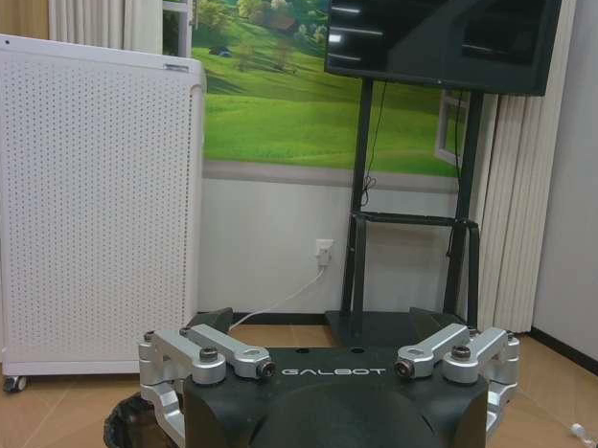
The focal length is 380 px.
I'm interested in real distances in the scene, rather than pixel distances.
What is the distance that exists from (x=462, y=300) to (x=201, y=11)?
1773mm

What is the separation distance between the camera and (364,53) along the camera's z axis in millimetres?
1475

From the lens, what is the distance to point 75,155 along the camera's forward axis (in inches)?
43.30

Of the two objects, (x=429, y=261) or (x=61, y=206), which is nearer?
(x=61, y=206)

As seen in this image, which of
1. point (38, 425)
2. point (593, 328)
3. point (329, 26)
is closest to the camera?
point (38, 425)

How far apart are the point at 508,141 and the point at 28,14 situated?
6.385 ft

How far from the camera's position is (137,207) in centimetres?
115.2

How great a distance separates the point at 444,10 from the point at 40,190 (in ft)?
5.173

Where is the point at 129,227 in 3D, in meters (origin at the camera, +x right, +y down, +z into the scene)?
(-0.519, 0.011, 1.157)

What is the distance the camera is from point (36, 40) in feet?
3.406

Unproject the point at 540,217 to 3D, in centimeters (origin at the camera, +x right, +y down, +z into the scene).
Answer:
(117.5, -3.0, 180.5)

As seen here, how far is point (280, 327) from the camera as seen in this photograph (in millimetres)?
1805

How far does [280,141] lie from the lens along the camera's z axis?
67.59 inches

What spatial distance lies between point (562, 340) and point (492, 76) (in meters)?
1.243

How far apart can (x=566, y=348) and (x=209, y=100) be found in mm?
1954

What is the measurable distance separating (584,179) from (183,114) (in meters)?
1.704

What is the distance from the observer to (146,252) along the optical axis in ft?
3.858

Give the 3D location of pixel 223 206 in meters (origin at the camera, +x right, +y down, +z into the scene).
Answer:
(-0.342, -0.080, 1.725)

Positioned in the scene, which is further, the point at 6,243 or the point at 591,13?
the point at 591,13

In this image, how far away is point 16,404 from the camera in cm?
112.0

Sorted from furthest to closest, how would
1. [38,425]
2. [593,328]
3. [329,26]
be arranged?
[593,328] → [329,26] → [38,425]

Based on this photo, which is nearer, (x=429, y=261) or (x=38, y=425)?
(x=38, y=425)

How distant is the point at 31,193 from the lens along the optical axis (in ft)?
3.594
